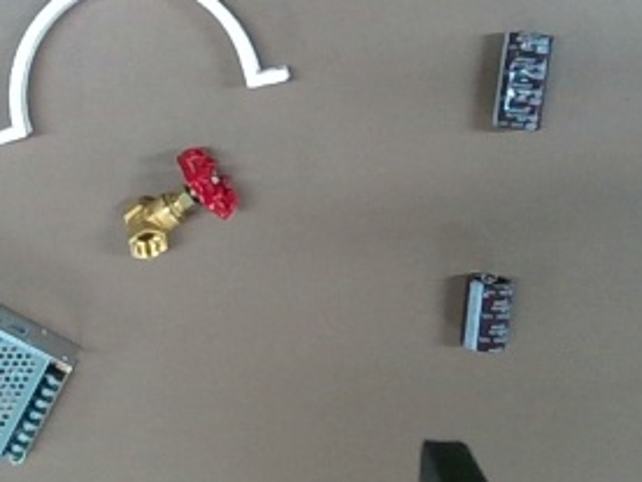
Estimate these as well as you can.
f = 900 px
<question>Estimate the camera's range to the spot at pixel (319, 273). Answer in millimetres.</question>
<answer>I'd estimate 629 mm.</answer>
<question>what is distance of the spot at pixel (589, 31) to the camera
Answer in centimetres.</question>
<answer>It's about 60.8 cm away.</answer>
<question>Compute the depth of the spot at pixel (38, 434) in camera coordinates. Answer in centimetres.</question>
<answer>63.6 cm.</answer>
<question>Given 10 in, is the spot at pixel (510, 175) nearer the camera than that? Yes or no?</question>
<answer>No</answer>
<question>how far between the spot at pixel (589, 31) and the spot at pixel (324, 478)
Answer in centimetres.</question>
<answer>35.8 cm</answer>
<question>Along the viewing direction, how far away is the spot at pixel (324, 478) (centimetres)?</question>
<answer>Depth: 66.6 cm.</answer>
